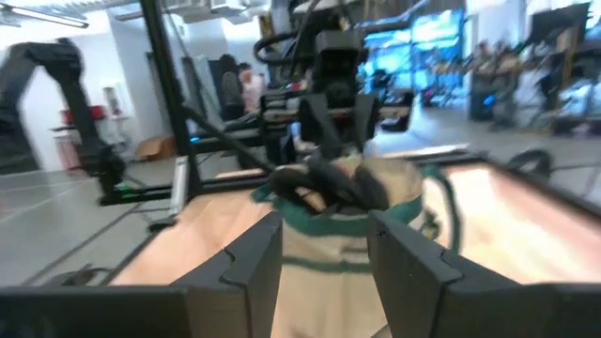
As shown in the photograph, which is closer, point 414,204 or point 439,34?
point 414,204

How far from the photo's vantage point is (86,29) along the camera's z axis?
4.76 metres

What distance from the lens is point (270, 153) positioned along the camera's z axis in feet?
4.17

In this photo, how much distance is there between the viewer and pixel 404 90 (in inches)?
14.45

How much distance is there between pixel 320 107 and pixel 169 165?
465.6 cm

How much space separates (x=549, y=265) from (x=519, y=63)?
4653mm

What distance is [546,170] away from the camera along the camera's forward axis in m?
0.62

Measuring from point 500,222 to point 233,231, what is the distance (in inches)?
17.36

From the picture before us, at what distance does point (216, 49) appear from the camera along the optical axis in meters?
5.20

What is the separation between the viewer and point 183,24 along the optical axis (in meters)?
5.00

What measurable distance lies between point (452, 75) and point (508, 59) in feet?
3.57

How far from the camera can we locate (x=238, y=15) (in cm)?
515.2

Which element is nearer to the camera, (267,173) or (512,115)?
(267,173)

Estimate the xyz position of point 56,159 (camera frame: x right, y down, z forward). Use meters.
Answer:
(-4.056, -0.179, 5.079)

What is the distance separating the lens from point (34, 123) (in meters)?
4.90

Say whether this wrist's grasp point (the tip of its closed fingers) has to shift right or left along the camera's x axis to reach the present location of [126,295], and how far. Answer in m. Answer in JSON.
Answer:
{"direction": "left", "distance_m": 0.030}

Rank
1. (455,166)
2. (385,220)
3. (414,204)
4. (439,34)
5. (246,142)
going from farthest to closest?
(439,34) → (246,142) → (455,166) → (414,204) → (385,220)

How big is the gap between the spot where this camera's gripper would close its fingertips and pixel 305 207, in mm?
151

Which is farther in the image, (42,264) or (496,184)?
(42,264)

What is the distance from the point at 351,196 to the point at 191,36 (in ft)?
18.43

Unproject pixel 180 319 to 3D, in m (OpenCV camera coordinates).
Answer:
(-0.014, 0.018, 0.036)

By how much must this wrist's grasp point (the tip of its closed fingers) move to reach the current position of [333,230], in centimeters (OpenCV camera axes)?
(1.8, 3.0, 13.3)

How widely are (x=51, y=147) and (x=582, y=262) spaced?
6.47 metres

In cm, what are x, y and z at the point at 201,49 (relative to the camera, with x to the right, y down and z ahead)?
(-163.3, -204.0, 513.8)

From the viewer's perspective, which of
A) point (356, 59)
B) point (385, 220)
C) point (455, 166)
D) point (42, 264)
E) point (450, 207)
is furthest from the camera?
point (42, 264)

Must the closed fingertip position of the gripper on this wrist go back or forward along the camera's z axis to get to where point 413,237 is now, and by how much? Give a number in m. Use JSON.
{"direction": "back", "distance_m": 0.027}

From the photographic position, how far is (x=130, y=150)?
5.32 metres
